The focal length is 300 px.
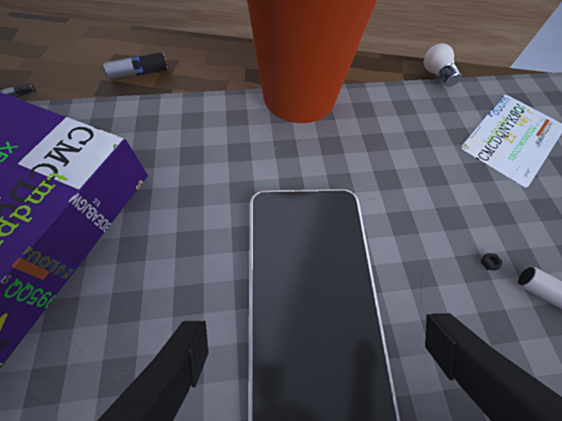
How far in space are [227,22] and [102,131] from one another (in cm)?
47.3

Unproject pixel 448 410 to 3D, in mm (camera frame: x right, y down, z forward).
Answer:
(86, 103, 156)

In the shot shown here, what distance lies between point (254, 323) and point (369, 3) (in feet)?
0.62

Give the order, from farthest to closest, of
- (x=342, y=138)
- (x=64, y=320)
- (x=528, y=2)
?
(x=528, y=2) > (x=342, y=138) > (x=64, y=320)

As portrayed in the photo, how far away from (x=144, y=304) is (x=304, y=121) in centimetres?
17.4

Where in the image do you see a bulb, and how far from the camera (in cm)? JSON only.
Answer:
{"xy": [443, 63], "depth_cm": 26.1}

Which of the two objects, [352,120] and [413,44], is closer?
[352,120]

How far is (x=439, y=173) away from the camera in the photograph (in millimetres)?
227

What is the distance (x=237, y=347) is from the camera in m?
0.17

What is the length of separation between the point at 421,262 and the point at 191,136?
18.8 centimetres

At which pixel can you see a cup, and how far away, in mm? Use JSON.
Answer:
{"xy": [306, 51], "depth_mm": 183}

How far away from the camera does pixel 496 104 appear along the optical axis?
26.3 centimetres

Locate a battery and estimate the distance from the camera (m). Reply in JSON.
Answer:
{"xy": [135, 66], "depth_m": 0.259}

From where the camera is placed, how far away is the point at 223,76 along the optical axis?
27.3 centimetres

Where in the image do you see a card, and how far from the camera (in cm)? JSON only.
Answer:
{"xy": [513, 139], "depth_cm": 24.5}

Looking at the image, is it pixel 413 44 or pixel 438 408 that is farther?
pixel 413 44

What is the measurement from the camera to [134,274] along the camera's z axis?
18.4cm

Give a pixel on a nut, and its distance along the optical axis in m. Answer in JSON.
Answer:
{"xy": [495, 260], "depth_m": 0.193}

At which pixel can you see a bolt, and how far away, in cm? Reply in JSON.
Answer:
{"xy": [18, 90], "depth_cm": 24.1}

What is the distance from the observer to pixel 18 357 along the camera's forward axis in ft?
0.53

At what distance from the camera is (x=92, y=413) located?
0.15 metres

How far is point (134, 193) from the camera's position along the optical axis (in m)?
0.21

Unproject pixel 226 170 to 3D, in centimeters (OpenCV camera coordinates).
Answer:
(-4.0, -2.9, 22.2)
